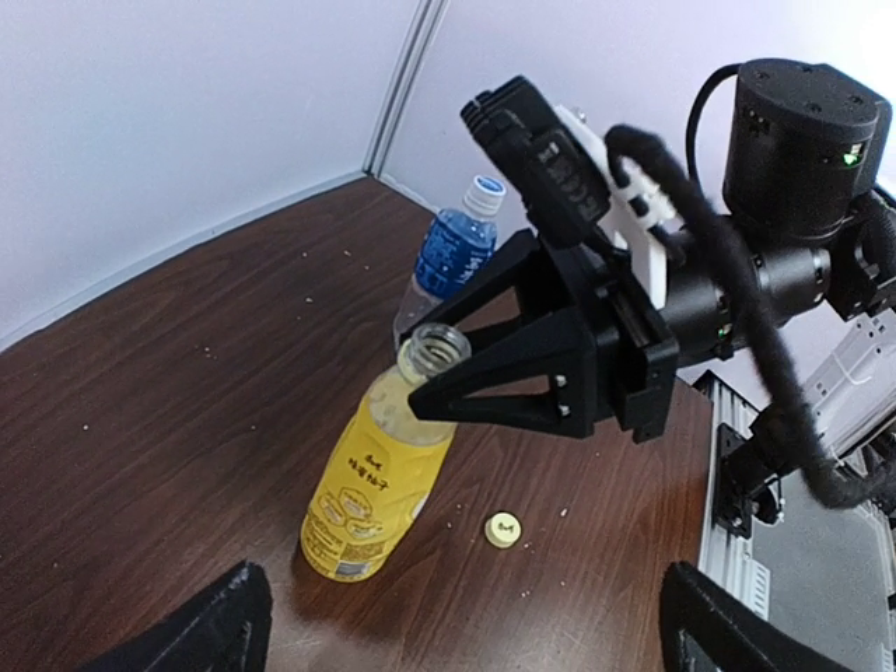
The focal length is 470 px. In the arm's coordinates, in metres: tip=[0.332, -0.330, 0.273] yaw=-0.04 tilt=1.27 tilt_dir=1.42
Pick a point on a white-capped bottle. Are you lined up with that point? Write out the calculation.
White-capped bottle: pixel (448, 258)
Going straight down, the gripper lands: below the image
Error right in the image ≈ 0.025 m
Error up in the image ≈ 0.327 m
Image right, in the arm's axes = (cos(yaw), sin(yaw)) = (cos(-0.04), sin(-0.04)) = (0.999, -0.040)
Image up, in the arm's axes = (-sin(yaw), cos(yaw)) = (0.040, 0.999)
Move = error right · image right + error up · image up = 0.025 · (0.999, -0.040) + 0.327 · (0.040, 0.999) = (0.038, 0.326) m
New position = tip + move = (0.332, -0.330) + (0.038, 0.326) = (0.370, -0.004) m
Distance to move = √(0.038² + 0.326²) = 0.328 m
Lined up (within 0.02 m)? 0.328 ≥ 0.02, so no
